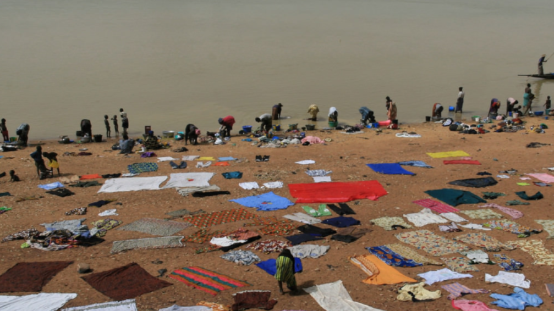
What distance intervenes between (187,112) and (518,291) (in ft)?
62.6

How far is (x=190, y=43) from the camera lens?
44158 millimetres

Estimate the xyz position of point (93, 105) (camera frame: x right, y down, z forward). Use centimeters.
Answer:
(-864, -235, 2624)

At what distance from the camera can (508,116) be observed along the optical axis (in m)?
23.3

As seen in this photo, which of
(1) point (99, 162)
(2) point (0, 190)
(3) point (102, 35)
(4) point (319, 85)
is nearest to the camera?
(2) point (0, 190)

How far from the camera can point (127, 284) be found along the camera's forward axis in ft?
30.6

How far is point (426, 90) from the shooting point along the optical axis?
29.6 metres

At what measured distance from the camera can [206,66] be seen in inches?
1390

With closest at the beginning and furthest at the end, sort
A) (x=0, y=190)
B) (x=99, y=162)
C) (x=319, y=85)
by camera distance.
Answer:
(x=0, y=190)
(x=99, y=162)
(x=319, y=85)

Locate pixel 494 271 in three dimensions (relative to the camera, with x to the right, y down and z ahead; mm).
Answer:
(3939, 2105, 9525)

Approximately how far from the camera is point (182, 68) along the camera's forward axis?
34777mm

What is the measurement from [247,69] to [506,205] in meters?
24.0

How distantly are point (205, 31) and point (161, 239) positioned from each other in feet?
137

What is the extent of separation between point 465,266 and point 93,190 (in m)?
10.00

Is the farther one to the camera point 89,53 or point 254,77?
point 89,53

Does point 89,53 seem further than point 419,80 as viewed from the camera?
Yes

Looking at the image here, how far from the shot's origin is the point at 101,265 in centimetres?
1024

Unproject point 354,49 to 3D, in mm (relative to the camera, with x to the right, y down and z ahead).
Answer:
(6025, -8303, 42015)

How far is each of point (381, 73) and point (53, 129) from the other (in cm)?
1932

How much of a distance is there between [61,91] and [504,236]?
80.7 ft

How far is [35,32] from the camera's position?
48.9m

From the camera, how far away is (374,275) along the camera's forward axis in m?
9.51
